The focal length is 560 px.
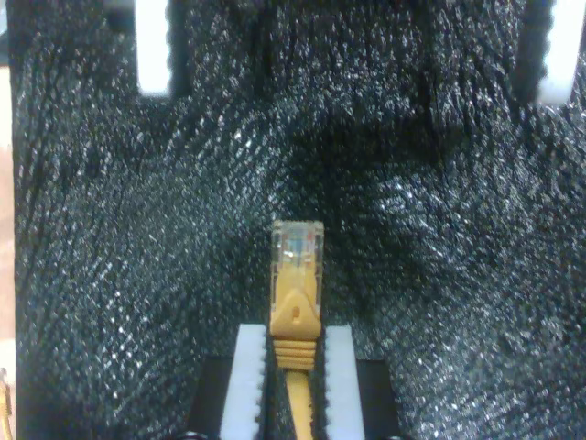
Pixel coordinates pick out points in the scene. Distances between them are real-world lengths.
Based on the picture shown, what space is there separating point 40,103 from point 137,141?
0.078 meters

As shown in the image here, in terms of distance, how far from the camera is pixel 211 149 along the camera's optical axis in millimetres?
385

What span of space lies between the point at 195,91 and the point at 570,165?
25.1 cm

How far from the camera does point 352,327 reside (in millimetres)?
367

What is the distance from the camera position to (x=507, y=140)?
36.1 centimetres

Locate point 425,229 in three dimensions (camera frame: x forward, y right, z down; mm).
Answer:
(365, 82, 8)

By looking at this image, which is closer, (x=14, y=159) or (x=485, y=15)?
(x=485, y=15)

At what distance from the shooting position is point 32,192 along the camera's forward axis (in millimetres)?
402

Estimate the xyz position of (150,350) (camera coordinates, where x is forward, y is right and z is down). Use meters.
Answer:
(0.384, -0.102, 0.091)

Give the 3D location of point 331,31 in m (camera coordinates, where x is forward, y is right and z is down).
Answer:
(0.376, 0.022, -0.125)

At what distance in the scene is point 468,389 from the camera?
1.163 ft

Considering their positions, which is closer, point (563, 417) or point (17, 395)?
point (563, 417)

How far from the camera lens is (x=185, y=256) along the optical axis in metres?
0.384

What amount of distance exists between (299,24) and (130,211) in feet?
0.569

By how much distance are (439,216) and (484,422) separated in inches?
5.16

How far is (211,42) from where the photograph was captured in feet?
1.267

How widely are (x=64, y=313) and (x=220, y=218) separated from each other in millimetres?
130

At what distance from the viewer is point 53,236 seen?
1.309 feet

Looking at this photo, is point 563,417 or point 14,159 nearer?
point 563,417

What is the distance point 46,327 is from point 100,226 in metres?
0.081

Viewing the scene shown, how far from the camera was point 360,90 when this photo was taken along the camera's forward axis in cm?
37.3
